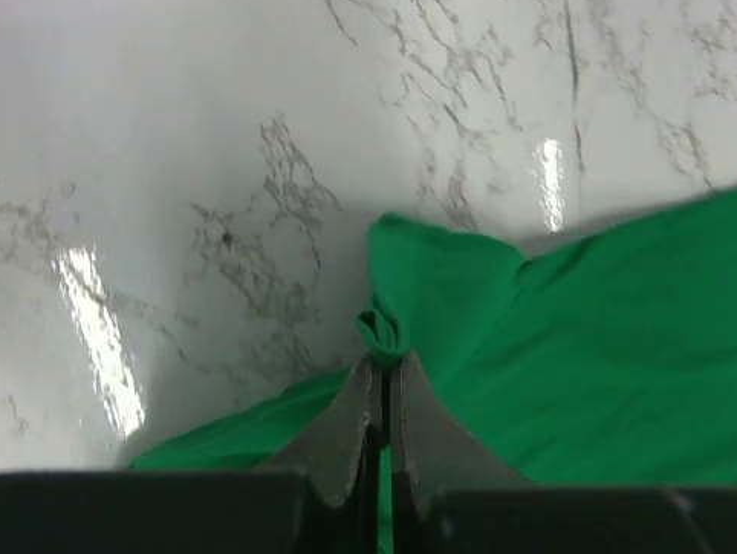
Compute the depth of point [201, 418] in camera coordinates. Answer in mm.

approximately 278 millimetres

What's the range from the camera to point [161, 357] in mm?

approximately 267 millimetres

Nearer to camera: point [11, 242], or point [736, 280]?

point [11, 242]

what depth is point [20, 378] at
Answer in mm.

approximately 252 millimetres

